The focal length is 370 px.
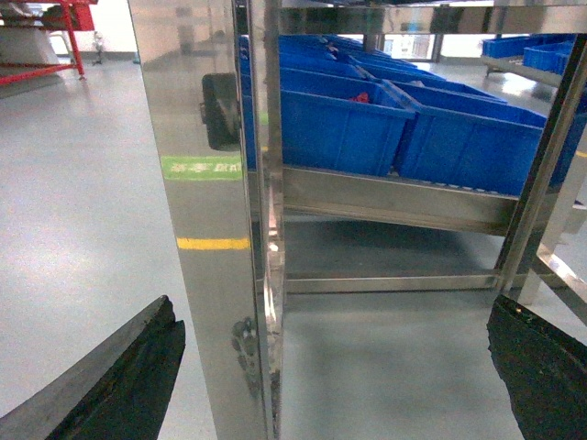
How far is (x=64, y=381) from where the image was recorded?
69 millimetres

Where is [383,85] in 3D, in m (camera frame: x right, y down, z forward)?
(0.235, -0.397, 1.032)

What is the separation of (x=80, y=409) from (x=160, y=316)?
0.091ft

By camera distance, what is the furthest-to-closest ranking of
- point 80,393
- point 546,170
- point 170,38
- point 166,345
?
point 546,170
point 170,38
point 166,345
point 80,393

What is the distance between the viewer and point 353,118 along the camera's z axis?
802 millimetres

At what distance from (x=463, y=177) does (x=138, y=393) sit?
93.6 centimetres

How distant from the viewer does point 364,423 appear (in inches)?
25.91

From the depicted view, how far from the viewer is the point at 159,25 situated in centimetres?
13.1

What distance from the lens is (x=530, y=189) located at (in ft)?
2.61

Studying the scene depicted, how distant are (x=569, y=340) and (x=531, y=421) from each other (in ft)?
0.07

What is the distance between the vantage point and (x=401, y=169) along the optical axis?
881 mm

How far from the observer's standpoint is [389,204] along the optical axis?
2.818 feet

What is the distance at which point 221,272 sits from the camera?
182 mm

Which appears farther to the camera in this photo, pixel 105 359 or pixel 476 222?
pixel 476 222

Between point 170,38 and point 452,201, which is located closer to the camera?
point 170,38

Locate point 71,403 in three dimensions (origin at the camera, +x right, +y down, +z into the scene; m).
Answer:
(-0.039, 0.031, 0.063)

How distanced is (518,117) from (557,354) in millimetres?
1274
